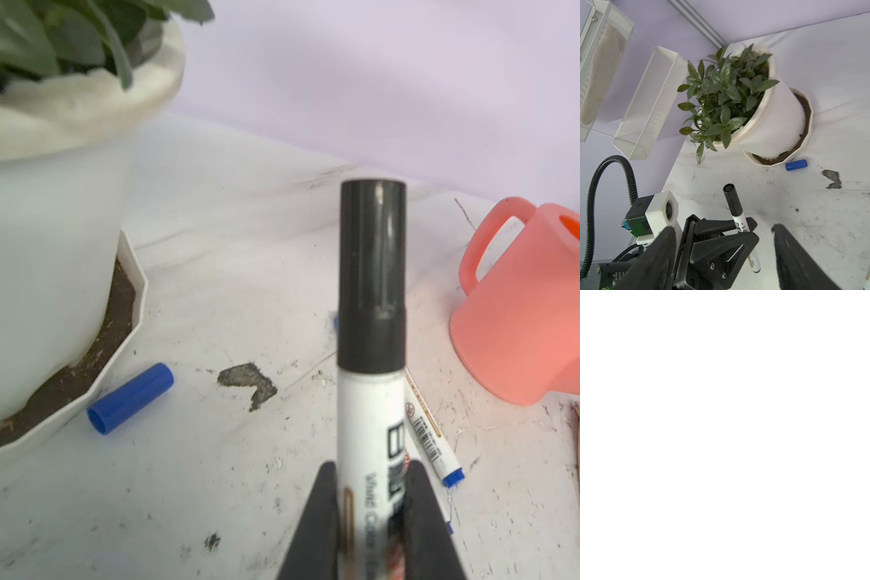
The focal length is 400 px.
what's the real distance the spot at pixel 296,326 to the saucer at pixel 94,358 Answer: The Euclidean distance from the spot at pixel 296,326 to the saucer at pixel 94,358 measures 11.2 centimetres.
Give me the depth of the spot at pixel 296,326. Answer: From the lens, the spot at pixel 296,326 is about 27.3 centimetres away.
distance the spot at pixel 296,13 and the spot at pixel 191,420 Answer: Going straight from the spot at pixel 296,13 to the spot at pixel 191,420 covers 32.6 centimetres.
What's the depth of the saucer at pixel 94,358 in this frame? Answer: The camera is separated from the saucer at pixel 94,358 by 21.4 centimetres.
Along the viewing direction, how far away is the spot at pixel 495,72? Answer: The depth of the spot at pixel 495,72 is 40.7 centimetres.
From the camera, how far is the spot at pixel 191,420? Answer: Relative to the camera, the spot at pixel 191,420 sits at a depth of 21.5 centimetres.
